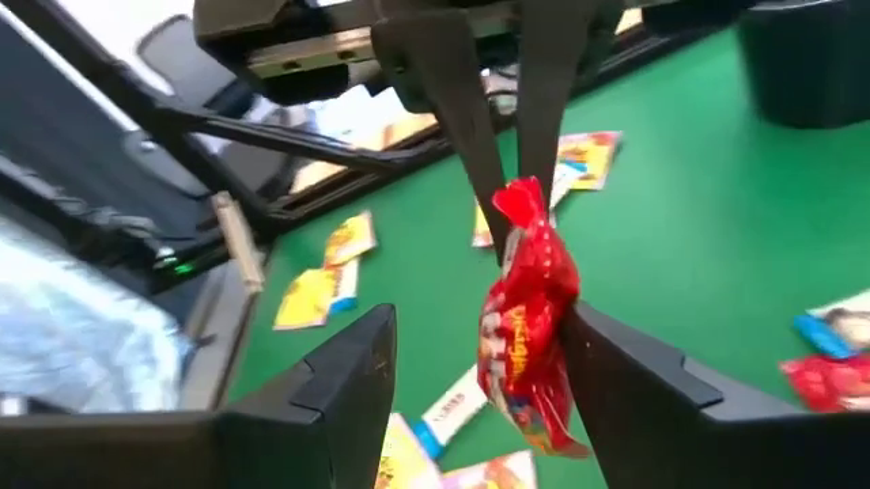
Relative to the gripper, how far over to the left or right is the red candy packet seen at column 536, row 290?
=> right: 12 millimetres
